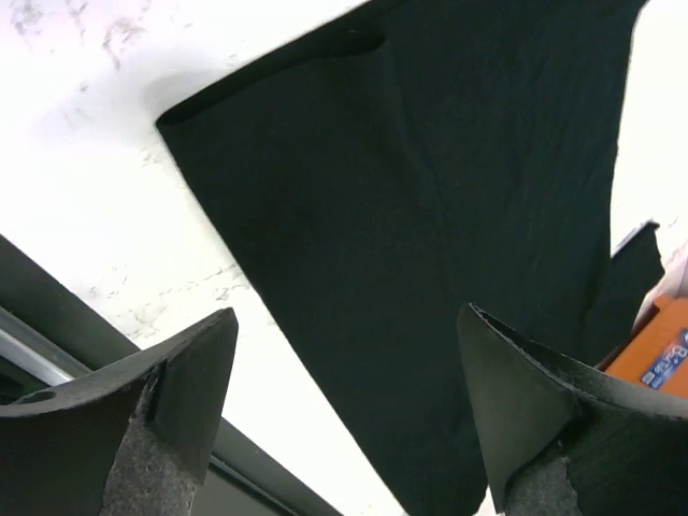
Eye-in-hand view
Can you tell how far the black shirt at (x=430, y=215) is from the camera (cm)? 32.6 cm
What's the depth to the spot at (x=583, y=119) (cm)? 37.8 cm
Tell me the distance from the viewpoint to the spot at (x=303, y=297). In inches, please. 11.7 in
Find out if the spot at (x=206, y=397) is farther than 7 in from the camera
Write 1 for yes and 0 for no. 0
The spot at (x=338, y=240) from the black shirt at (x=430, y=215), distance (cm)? 8.3 cm
